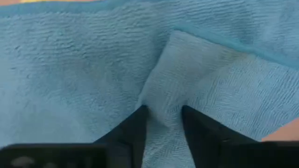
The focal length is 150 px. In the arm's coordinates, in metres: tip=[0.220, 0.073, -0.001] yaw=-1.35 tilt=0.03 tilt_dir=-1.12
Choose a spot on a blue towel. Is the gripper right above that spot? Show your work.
Blue towel: pixel (164, 88)
Spot straight below the gripper: (164, 110)
Offset right in the picture: about -0.001 m
Offset up in the picture: about 0.017 m
Picture right, in the arm's axes = (cos(yaw), sin(yaw)) = (cos(-1.35), sin(-1.35)) = (0.219, -0.976)
Picture up, in the arm's axes = (-sin(yaw), cos(yaw)) = (0.976, 0.219)
Move = offset right * picture right + offset up * picture up = -0.001 * (0.219, -0.976) + 0.017 * (0.976, 0.219) = (0.016, 0.005) m
New position = tip + move = (0.220, 0.073) + (0.016, 0.005) = (0.236, 0.078) m
Length of the move = sqrt(0.016^2 + 0.005^2) = 0.017 m
Lined up (within 0.02 m)? 0.017 < 0.02, so yes
